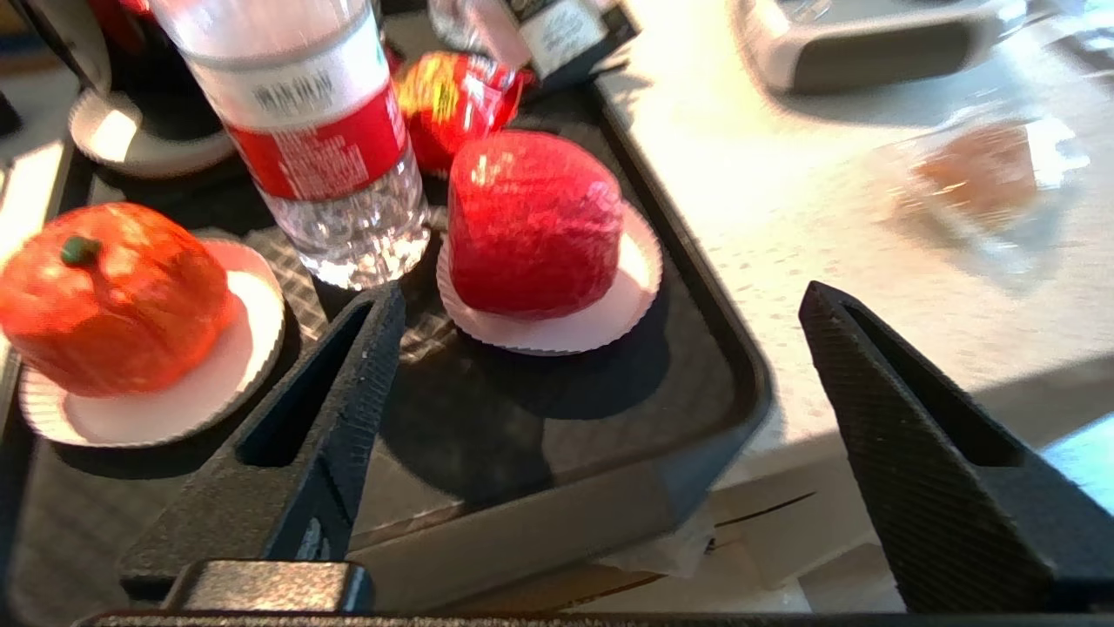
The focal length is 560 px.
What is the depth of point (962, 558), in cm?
7.7
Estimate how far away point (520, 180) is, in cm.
21.6
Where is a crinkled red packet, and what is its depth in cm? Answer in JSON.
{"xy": [458, 90], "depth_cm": 29.5}
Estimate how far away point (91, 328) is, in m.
0.207
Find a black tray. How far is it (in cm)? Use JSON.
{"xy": [551, 455], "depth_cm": 23.0}
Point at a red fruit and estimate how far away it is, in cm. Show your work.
Location: (535, 197)
Edge pixels: (535, 132), (535, 318)
Size in pixels = 318 - 132 = 186 px
Physical size ≈ 7.7 cm
Depth = focal length · physical size / size in pixels = 560 · 7.7 / 186 = 23.2 cm
